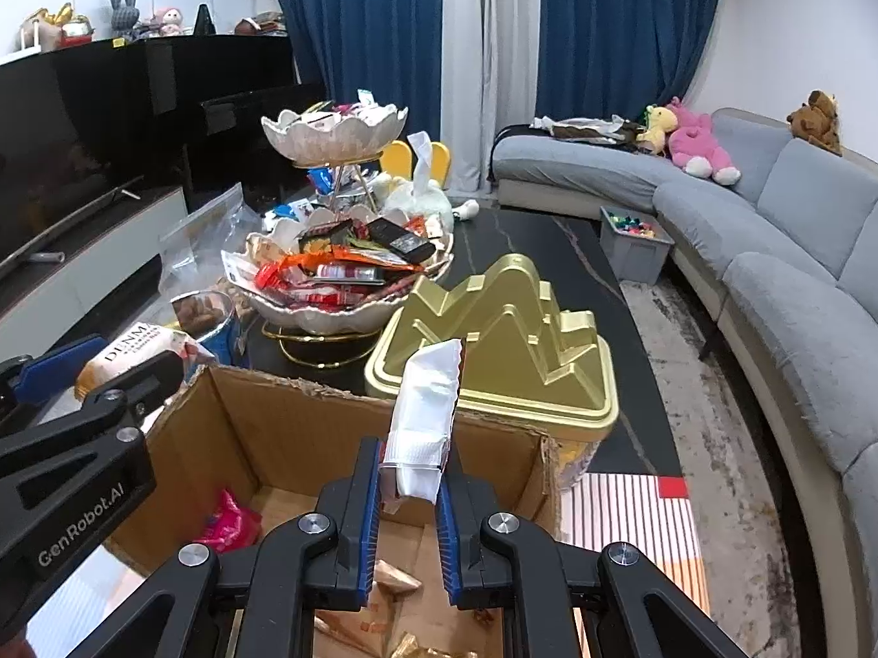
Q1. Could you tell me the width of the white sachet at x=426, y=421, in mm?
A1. 16 millimetres

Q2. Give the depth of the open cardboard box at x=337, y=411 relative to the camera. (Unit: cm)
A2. 24 centimetres

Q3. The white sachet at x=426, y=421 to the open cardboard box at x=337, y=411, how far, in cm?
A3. 15 centimetres

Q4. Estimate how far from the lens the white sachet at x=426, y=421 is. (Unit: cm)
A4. 10 centimetres

